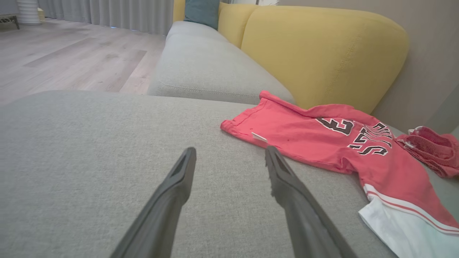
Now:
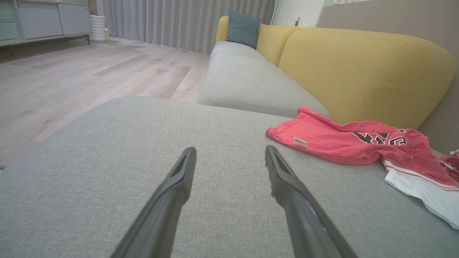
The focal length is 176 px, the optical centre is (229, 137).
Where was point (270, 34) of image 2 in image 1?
[231, 13]
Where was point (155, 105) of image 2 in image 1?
[78, 101]
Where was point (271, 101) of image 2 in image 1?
[232, 86]
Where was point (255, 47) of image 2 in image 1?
[216, 27]
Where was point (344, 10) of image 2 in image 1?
out of view
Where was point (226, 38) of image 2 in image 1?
[184, 18]
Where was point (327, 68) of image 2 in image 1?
[289, 48]
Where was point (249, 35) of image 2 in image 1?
[208, 15]
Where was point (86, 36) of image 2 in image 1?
[14, 18]
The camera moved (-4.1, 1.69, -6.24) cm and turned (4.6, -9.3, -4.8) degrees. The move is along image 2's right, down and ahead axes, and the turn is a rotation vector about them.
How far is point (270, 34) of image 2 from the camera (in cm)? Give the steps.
Same point in image 1: (231, 13)
Lens distortion: small
Without the rotation = (231, 13) rotated by (-4.6, 9.3, 4.8) degrees = (269, 33)
Shift in x = 269 - 270 = -1 px, too small to triangulate
Depth ≈ 192.7 cm
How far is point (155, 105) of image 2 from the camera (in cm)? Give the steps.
Same point in image 1: (78, 101)
Lens distortion: too large to triangulate
Depth ≈ 42.8 cm
